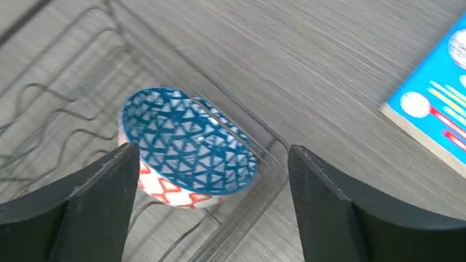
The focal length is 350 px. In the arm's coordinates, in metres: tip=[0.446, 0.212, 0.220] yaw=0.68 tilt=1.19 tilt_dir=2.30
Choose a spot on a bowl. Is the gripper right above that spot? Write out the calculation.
Bowl: pixel (196, 164)
Spot straight below the gripper: (236, 182)
Error right in the image ≈ -0.039 m
Error up in the image ≈ 0.020 m
Image right, in the arm's axes = (cos(yaw), sin(yaw)) = (cos(0.68), sin(0.68)) = (0.778, 0.629)
Image up, in the arm's axes = (-sin(yaw), cos(yaw)) = (-0.629, 0.778)
Move = error right · image right + error up · image up = -0.039 · (0.778, 0.629) + 0.020 · (-0.629, 0.778) = (-0.043, -0.009) m
New position = tip + move = (0.446, 0.212) + (-0.043, -0.009) = (0.403, 0.203) m
Length of the move = √((-0.043)² + (-0.009)²) = 0.044 m
Lined up (within 0.02 m)? 0.044 ≥ 0.02, so no
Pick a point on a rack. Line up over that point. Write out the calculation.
Rack: pixel (13, 135)
Spot straight below the gripper: (236, 182)
Error right in the image ≈ -0.255 m
Error up in the image ≈ 0.060 m
Image right, in the arm's axes = (cos(yaw), sin(yaw)) = (cos(0.68), sin(0.68)) = (0.778, 0.629)
Image up, in the arm's axes = (-sin(yaw), cos(yaw)) = (-0.629, 0.778)
Move = error right · image right + error up · image up = -0.255 · (0.778, 0.629) + 0.060 · (-0.629, 0.778) = (-0.236, -0.114) m
New position = tip + move = (0.446, 0.212) + (-0.236, -0.114) = (0.210, 0.098) m
Length of the move = √((-0.236)² + (-0.114)²) = 0.262 m
Already lined up (within 0.02 m)? 0.262 ≥ 0.02, so no
